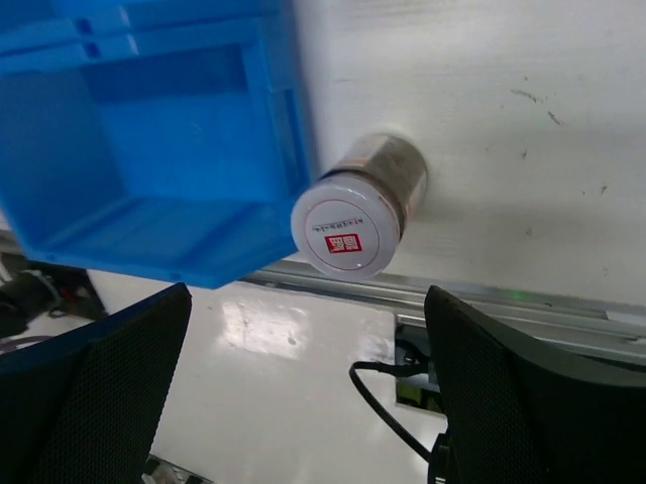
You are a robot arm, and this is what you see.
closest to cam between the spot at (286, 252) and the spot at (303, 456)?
The spot at (286, 252)
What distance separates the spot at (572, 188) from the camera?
24.7 cm
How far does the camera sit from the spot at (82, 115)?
35.6 cm
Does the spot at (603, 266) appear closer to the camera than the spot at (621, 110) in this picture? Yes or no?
No
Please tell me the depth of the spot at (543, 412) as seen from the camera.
6.9 cm
